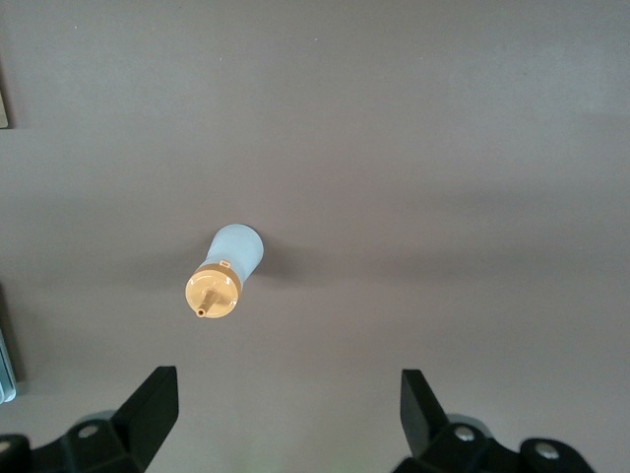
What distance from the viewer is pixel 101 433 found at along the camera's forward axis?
105mm

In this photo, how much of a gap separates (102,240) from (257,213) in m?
0.224

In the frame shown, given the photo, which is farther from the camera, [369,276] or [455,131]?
[369,276]

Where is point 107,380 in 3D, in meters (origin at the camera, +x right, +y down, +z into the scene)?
(-0.333, 0.226, 0.598)

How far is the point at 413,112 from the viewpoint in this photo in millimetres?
483

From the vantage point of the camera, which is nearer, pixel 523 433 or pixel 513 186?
pixel 513 186

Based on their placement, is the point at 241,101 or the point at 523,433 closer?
the point at 241,101

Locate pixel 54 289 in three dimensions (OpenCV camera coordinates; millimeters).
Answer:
(-386, 75, 553)

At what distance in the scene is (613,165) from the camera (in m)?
0.503

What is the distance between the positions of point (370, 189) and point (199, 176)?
229 millimetres

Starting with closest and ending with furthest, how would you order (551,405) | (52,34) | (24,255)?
(52,34) → (24,255) → (551,405)

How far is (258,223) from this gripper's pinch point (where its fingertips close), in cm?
37.6

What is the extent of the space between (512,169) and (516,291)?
0.585 feet

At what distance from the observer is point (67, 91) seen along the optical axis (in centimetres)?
47.6

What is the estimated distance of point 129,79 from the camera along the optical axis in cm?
47.2

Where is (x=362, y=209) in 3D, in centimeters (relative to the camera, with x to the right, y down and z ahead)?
(6.1, -3.9, 51.9)

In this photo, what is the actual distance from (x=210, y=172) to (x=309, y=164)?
13.2cm

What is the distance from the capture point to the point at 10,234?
0.530 meters

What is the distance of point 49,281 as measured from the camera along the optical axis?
550 mm

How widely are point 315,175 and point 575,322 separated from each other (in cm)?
44.9

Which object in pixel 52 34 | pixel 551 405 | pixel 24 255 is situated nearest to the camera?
pixel 52 34

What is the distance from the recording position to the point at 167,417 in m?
0.141

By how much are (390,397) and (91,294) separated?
0.484 metres

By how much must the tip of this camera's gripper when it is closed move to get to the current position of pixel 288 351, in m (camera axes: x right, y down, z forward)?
(-0.033, 0.113, 0.419)

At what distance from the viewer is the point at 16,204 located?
51.8 centimetres

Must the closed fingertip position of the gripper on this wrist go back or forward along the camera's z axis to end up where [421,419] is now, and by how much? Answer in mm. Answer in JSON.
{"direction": "back", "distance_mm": 46}

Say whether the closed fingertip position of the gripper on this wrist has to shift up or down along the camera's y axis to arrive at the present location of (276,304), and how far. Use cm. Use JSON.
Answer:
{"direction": "down", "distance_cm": 3.7}
